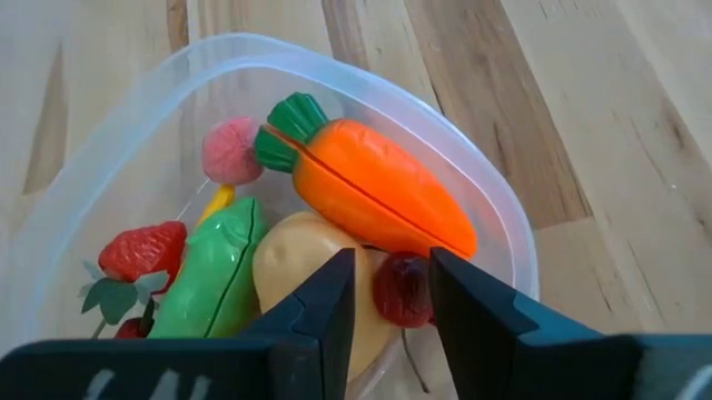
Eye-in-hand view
1. If the aim is to nudge the orange carrot located at (378, 188) so it ends up further from the green cucumber located at (213, 281), should the gripper contact the orange carrot located at (378, 188) on its right or left side from the camera's perspective?
left
2. Should a gripper that must stay clear of the green cucumber located at (213, 281) avoid moving left from the orange carrot located at (378, 188), as seen by the camera?
yes
3. If rows were numbered upward starting from the bottom edge, which of the green cucumber located at (213, 281) or the orange carrot located at (378, 188) would be in a lower-numbered row?
the green cucumber
